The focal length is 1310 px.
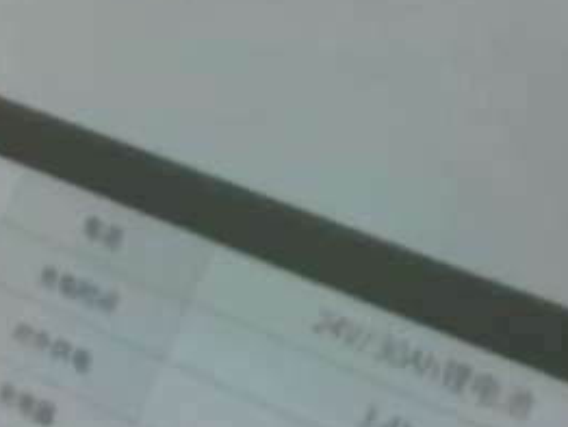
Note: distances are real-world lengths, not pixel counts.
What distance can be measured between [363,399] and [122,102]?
0.050m

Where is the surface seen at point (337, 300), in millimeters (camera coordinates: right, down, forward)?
(6, 10, 147)

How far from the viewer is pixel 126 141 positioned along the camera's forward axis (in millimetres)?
163

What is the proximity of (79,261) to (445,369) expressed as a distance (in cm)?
4.9

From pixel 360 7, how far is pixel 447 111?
1.7cm

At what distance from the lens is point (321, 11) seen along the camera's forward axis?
158 millimetres

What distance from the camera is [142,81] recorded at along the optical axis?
0.541 ft

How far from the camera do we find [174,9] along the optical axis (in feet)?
0.544

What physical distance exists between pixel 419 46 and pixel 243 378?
0.140 ft

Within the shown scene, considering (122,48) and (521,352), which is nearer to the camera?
(521,352)

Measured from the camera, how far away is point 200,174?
0.158 m

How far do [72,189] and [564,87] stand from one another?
61 mm

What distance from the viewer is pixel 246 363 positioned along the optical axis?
0.150 metres

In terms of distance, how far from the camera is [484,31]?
0.149 m

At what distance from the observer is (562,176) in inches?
5.57

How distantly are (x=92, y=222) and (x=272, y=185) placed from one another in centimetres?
2.4

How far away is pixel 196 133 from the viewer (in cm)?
16.0

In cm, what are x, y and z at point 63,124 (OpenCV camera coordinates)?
(-2.8, -1.1, 16.8)

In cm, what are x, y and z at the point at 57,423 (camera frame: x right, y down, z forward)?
(-2.7, 2.6, 15.7)
